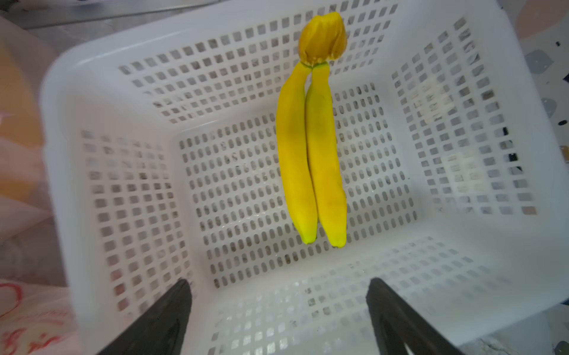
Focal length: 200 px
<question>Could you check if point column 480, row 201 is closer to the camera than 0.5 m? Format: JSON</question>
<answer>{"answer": true}</answer>
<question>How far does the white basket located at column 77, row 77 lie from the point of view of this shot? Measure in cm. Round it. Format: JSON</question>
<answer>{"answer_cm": 15}</answer>
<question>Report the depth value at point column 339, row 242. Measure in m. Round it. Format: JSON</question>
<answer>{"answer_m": 0.19}</answer>
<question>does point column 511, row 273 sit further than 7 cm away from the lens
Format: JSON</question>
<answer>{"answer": true}</answer>
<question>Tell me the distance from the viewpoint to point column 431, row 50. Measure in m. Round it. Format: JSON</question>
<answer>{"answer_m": 0.20}</answer>
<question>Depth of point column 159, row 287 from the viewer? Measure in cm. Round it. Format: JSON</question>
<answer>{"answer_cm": 18}</answer>
